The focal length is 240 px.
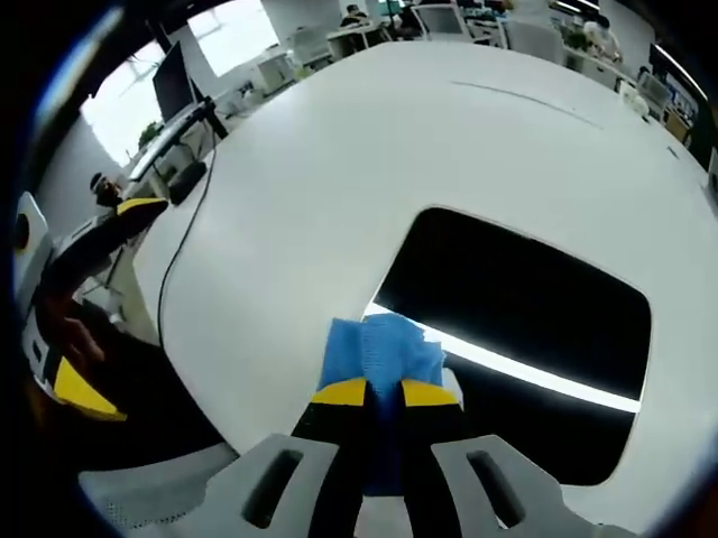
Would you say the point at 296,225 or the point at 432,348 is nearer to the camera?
the point at 432,348

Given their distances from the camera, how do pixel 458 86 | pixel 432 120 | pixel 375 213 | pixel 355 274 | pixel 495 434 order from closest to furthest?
pixel 495 434
pixel 355 274
pixel 375 213
pixel 432 120
pixel 458 86

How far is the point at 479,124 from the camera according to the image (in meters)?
0.227

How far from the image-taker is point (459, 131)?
8.86 inches

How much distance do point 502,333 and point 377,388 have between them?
0.081 meters

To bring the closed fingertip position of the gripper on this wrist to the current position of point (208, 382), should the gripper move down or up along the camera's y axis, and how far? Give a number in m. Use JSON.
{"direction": "down", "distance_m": 0.040}

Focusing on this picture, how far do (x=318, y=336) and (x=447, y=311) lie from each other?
0.284 feet

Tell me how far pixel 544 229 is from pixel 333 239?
0.173 m

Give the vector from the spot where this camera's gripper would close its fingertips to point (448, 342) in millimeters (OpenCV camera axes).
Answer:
(33, -15, 3)

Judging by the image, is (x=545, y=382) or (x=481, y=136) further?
(x=481, y=136)

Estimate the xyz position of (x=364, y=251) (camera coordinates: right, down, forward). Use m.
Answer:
(-0.007, -0.017, 0.176)

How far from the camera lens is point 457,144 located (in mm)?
214

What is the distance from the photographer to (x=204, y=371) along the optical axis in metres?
0.159

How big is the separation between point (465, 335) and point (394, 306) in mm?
48

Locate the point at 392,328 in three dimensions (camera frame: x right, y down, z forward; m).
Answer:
(0.010, 0.028, 0.118)

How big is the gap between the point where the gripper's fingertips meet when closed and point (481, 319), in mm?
61

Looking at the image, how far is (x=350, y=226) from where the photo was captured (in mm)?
190

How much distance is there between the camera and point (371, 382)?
0.102 meters

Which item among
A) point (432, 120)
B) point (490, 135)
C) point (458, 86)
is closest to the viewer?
point (490, 135)

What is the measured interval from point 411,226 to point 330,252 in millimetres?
65

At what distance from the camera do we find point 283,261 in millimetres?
190

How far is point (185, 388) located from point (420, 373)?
21.9cm

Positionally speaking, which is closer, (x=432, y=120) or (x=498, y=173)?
(x=498, y=173)

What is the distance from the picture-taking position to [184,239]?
0.840 ft

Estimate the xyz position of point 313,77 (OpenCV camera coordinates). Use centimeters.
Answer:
(-17.3, -57.0, 49.3)

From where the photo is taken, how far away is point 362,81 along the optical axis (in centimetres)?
37.4

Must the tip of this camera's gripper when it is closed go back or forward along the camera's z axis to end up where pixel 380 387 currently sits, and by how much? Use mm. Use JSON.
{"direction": "back", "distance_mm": 27}
